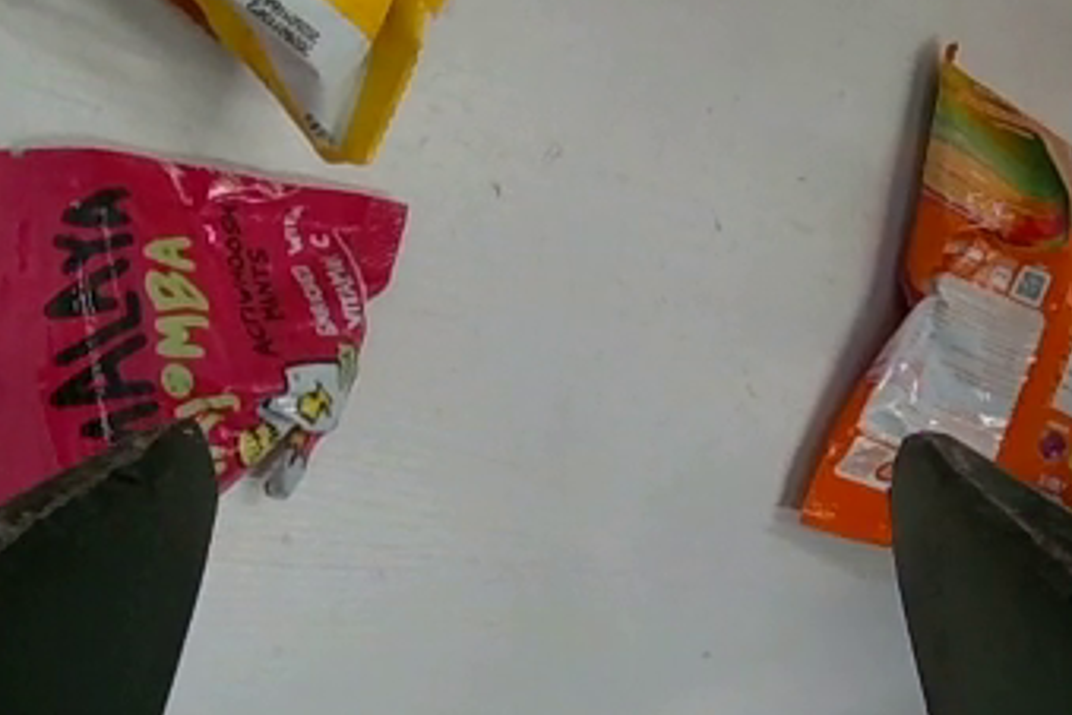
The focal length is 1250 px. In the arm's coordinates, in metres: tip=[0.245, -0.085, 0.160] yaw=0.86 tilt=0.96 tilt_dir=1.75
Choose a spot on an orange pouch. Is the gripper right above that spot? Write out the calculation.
Orange pouch: pixel (1004, 349)
Spot straight below the gripper: (148, 314)
Gap right in the picture ~ 0.288 m
Gap up in the picture ~ -0.048 m
Picture right, in the arm's axes = (cos(yaw), sin(yaw)) = (cos(0.86), sin(0.86)) = (0.652, 0.758)
Picture up, in the arm's axes = (-sin(yaw), cos(yaw)) = (-0.758, 0.652)
Move = gap right * picture right + gap up * picture up = 0.288 * (0.652, 0.758) + (-0.048) * (-0.758, 0.652) = (0.224, 0.187) m
New position = tip + move = (0.245, -0.085) + (0.224, 0.187) = (0.469, 0.102) m
Distance to move = sqrt(0.224**2 + 0.187**2) = 0.292 m
Lined up (within 0.02 m)? 0.292 >= 0.02, so no
